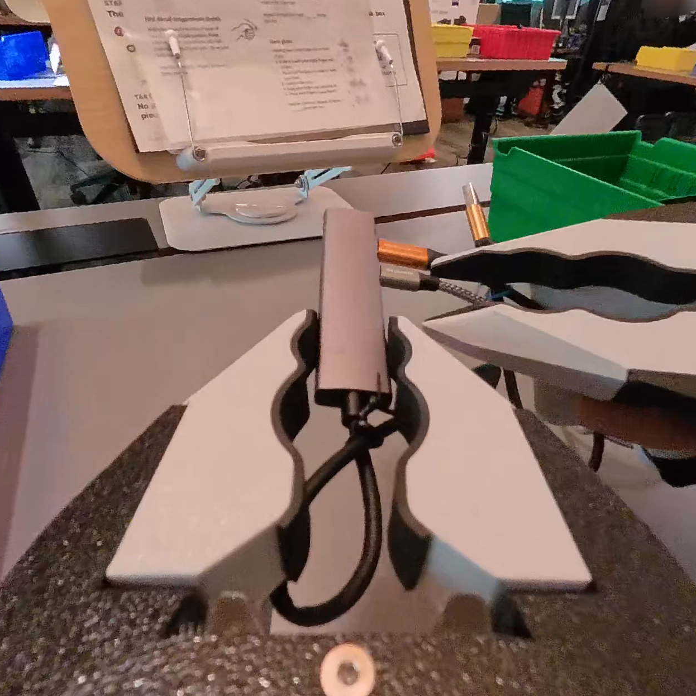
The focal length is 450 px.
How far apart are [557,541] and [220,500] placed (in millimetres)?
54

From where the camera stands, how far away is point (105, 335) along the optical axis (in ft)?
1.127

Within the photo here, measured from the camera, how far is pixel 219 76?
38.1 cm

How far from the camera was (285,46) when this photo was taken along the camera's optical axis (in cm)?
40.5

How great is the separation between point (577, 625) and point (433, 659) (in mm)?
21

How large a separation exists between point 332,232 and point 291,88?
0.298 meters

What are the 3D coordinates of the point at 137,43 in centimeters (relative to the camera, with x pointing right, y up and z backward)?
(-16.1, 23.2, -35.5)

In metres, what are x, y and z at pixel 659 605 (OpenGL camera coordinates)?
(0.042, -0.035, -0.059)

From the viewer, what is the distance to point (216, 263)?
17.66 inches

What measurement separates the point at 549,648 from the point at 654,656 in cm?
1.3

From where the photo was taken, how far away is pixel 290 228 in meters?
0.515

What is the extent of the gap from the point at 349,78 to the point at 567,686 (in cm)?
48.1

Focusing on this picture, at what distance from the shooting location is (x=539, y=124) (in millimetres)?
4870

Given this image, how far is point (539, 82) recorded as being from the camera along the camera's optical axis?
4.947 m

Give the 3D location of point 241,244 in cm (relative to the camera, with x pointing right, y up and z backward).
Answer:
(-11.2, 10.7, -47.7)

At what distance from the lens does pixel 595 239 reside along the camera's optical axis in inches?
6.38

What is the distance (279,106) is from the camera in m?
0.402

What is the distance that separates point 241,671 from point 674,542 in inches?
10.02
